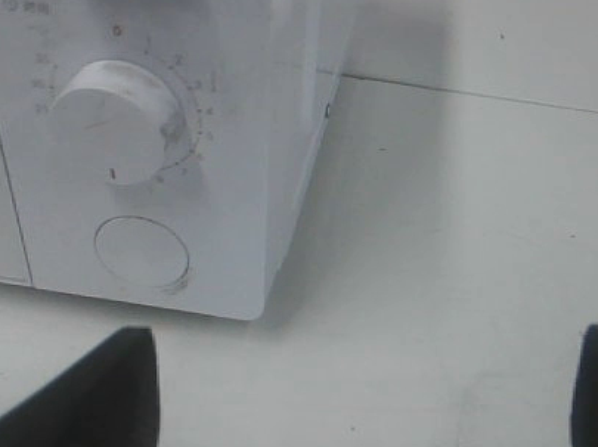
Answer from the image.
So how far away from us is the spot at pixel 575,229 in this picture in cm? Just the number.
39.2
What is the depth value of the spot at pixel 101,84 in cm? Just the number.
22.5
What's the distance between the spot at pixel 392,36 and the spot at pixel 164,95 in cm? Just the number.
36.5
